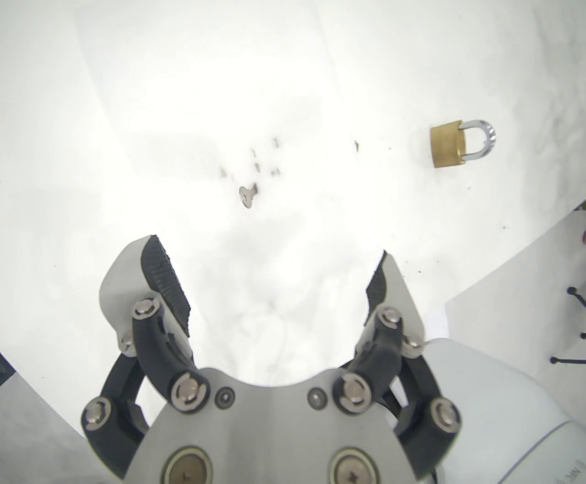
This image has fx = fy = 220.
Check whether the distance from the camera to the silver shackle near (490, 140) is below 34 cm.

Yes.

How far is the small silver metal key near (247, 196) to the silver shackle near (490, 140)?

23.0 cm.

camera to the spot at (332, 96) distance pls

20.6 cm.

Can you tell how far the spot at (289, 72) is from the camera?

19.3 cm.

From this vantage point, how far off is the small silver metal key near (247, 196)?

20.7 cm.

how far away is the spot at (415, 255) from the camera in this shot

26.8 cm.

